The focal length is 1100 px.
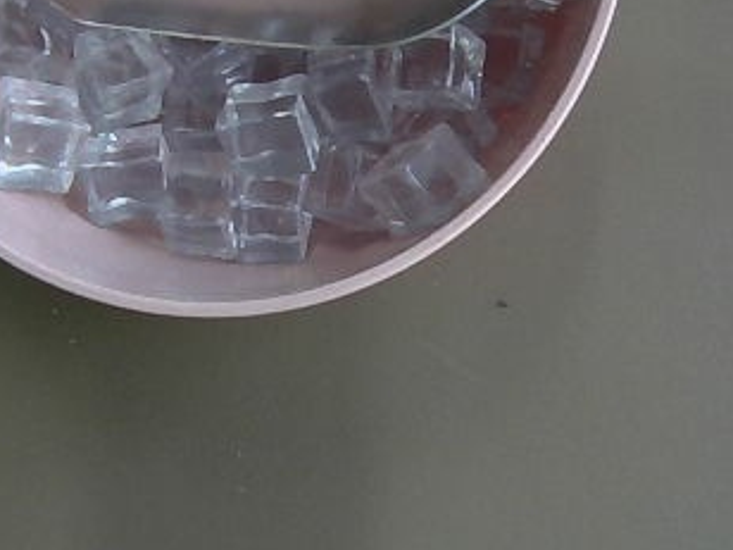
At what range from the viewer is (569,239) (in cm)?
34.9

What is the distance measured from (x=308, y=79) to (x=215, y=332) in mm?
100

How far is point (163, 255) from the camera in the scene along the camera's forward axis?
31.2cm

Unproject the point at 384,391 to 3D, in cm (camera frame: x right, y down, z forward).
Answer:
(0.6, 3.8, 35.5)

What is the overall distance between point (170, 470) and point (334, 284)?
0.128 m

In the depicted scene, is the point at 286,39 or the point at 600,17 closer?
the point at 600,17

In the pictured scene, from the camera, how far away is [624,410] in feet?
1.131

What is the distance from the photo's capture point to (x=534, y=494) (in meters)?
0.347

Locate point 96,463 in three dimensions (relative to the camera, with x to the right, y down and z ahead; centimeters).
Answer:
(-8.8, 6.2, 36.6)

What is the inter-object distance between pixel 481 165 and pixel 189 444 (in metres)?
0.142

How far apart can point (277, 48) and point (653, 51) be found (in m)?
0.125

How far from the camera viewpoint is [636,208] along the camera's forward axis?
0.347m

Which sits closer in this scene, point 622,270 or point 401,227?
point 401,227

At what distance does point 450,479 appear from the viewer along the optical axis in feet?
1.151

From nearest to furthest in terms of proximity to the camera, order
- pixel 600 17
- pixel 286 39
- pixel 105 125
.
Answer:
pixel 600 17, pixel 286 39, pixel 105 125

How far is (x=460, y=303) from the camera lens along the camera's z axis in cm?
35.3

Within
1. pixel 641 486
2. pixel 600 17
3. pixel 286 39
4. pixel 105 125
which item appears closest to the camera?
pixel 600 17

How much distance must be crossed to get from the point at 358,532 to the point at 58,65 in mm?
168

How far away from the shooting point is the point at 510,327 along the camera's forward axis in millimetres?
350

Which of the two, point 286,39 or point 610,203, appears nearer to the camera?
point 286,39

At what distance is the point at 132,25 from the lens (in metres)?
0.298

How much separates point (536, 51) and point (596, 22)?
0.049 m

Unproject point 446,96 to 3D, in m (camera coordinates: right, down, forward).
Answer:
(0.021, -0.048, 0.295)
